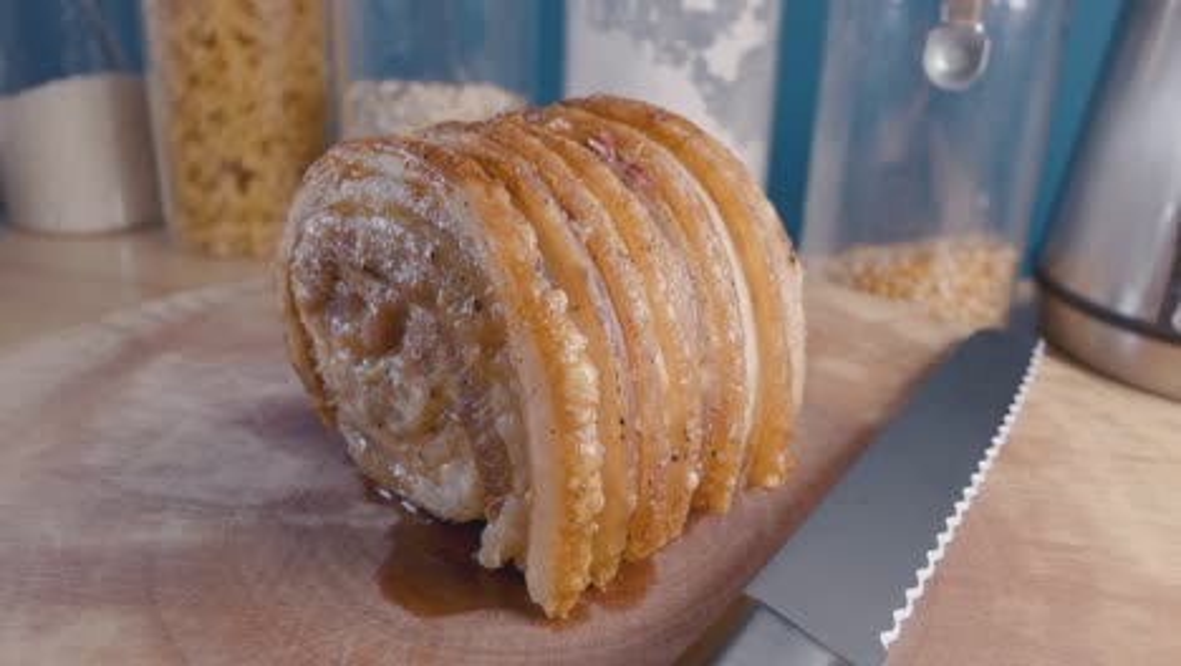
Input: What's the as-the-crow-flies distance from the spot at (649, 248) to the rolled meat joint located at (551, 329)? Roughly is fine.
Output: around 0.05 m
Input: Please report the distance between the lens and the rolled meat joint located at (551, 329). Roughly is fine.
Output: around 0.43 m
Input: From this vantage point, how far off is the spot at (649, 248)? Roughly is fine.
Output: around 0.46 m
